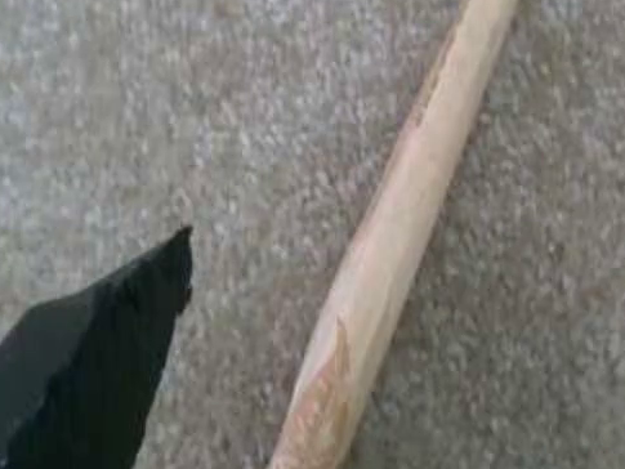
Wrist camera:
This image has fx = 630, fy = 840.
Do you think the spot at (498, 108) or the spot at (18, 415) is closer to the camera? the spot at (18, 415)
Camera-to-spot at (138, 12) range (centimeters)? about 20.3 centimetres
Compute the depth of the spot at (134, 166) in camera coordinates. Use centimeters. about 18.6 centimetres
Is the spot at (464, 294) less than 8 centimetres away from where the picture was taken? no
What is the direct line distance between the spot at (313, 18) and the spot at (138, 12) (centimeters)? about 5.5 centimetres
